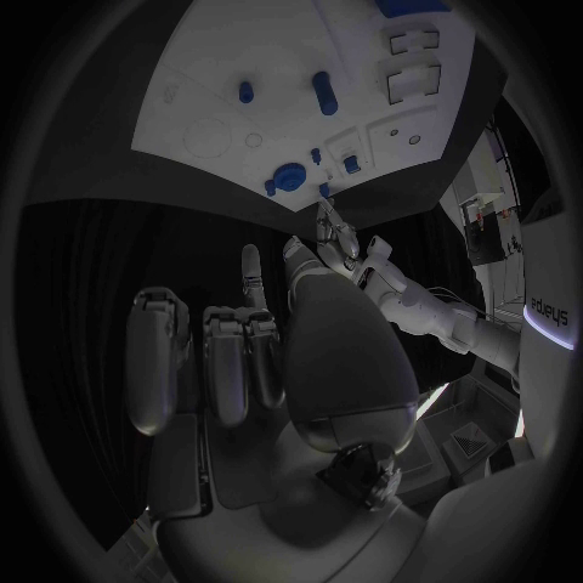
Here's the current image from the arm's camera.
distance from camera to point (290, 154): 225 millimetres
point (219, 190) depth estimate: 273 millimetres
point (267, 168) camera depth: 247 millimetres
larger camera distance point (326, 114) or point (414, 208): point (414, 208)
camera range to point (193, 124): 132 millimetres
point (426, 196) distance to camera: 388 millimetres
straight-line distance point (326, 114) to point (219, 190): 231 millimetres
